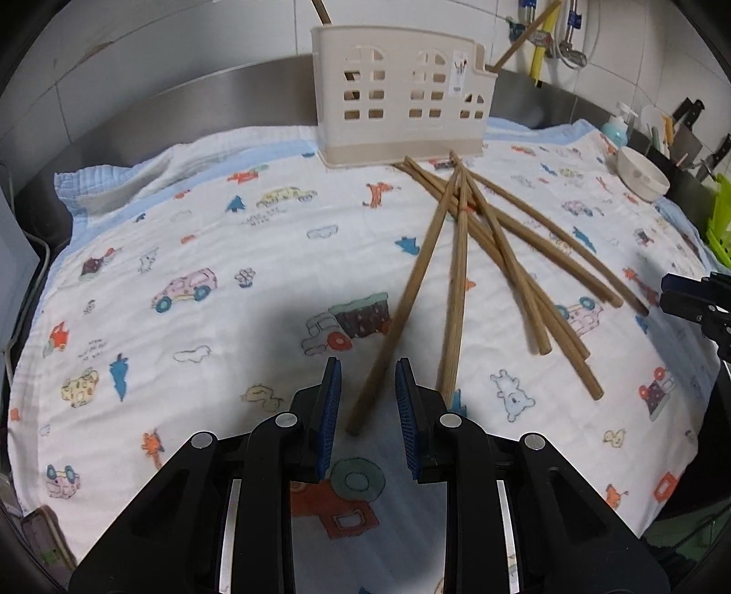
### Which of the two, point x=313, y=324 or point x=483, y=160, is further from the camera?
point x=483, y=160

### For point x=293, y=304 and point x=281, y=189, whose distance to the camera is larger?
point x=281, y=189

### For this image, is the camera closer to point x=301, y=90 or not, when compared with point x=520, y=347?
Nope.

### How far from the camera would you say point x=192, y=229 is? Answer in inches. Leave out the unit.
7.7

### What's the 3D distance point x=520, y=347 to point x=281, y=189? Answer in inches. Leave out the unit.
8.7

